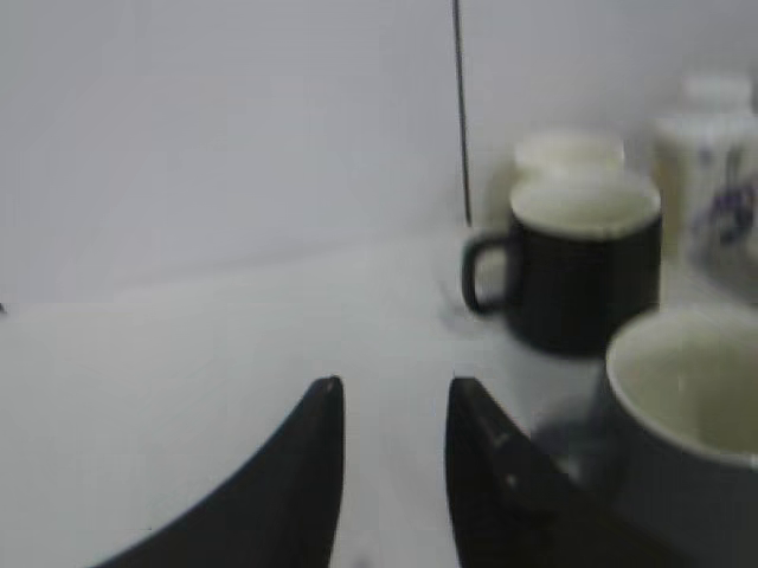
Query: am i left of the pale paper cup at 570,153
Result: yes
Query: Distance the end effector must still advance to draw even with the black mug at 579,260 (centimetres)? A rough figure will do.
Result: about 19 centimetres
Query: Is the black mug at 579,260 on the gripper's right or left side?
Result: right
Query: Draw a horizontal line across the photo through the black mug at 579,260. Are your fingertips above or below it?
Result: below
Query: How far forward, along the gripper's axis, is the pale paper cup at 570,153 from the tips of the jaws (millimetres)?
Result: about 318 millimetres
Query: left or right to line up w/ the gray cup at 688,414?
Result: right
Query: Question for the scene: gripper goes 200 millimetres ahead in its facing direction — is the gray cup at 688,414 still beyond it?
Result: no
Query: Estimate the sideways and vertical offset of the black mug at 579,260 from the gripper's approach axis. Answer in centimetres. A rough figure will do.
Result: right 10 centimetres, down 3 centimetres
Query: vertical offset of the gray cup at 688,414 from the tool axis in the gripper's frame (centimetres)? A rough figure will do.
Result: down 7 centimetres
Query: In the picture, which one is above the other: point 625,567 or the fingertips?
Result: the fingertips
